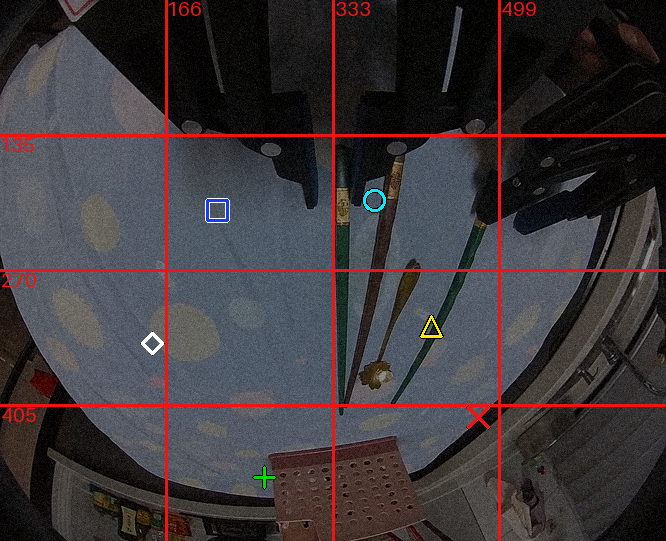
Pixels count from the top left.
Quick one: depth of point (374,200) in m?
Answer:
0.132 metres
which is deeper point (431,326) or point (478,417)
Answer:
point (478,417)
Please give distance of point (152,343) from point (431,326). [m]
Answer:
0.216 metres
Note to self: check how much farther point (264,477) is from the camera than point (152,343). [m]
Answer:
0.175 metres
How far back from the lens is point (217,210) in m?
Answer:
0.118 metres
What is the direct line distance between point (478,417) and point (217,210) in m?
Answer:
0.528 metres
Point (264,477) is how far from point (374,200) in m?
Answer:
0.476 metres
